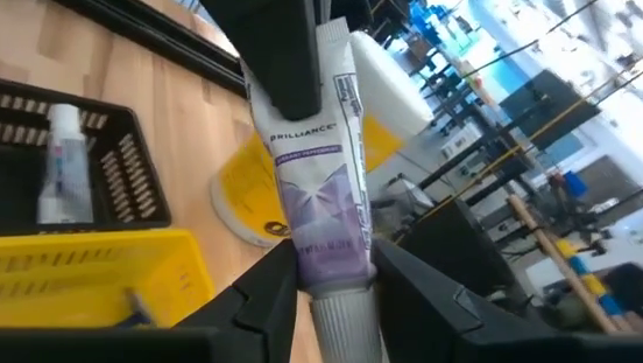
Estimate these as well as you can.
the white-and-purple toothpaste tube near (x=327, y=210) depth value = 0.1 m.
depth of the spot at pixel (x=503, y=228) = 2.8 m.
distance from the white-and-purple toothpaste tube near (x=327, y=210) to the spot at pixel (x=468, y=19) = 5.4 m.
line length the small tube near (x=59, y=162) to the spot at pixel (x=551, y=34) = 5.4 m.
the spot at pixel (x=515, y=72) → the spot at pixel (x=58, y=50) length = 4.7 m.
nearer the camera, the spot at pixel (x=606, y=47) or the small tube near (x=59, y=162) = The small tube near (x=59, y=162).
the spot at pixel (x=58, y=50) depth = 0.4 m.
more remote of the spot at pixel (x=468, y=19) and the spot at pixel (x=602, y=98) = The spot at pixel (x=468, y=19).
